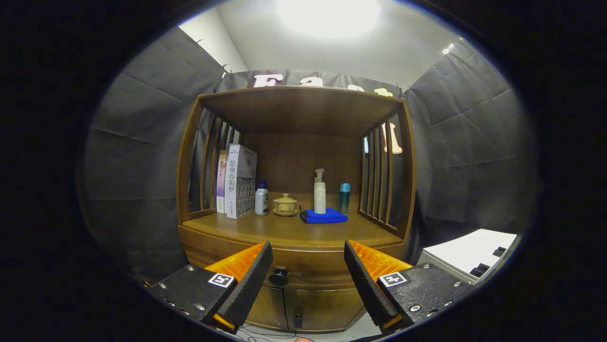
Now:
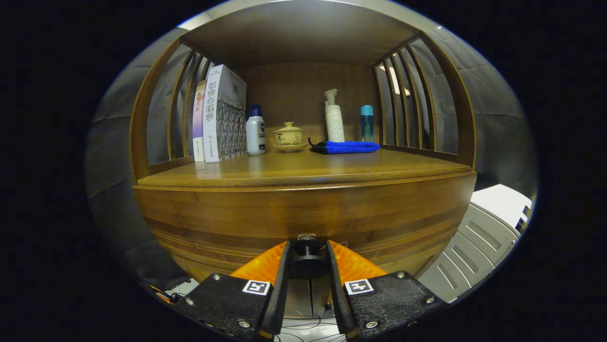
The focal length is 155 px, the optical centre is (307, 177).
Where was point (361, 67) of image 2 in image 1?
[351, 139]
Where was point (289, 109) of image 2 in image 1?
[289, 176]
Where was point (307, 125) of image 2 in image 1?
[300, 194]
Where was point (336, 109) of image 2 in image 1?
[322, 186]
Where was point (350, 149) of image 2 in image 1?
[324, 221]
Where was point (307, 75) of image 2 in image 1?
[305, 148]
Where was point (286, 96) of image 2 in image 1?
[287, 166]
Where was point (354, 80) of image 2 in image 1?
[342, 152]
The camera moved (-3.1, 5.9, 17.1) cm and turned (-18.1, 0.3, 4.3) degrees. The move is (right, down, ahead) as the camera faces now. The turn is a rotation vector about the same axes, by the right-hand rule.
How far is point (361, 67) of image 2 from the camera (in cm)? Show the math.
Match in image 1: (351, 139)
Lens distortion: too large to triangulate
Depth ≈ 42.1 cm
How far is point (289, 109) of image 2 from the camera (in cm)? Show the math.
Match in image 1: (289, 176)
Lens distortion: too large to triangulate
Depth ≈ 47.3 cm
